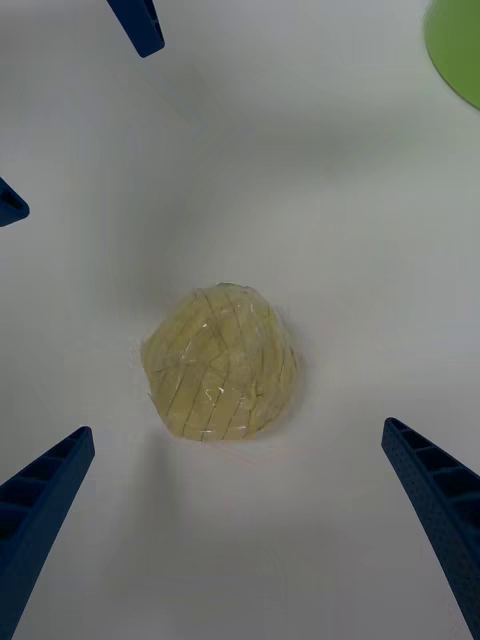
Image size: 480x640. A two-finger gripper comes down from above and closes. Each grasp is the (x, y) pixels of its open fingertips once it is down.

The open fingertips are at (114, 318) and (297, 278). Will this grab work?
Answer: No

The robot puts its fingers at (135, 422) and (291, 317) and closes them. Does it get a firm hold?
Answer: Yes

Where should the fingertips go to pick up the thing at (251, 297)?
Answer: [[120, 385], [316, 351]]

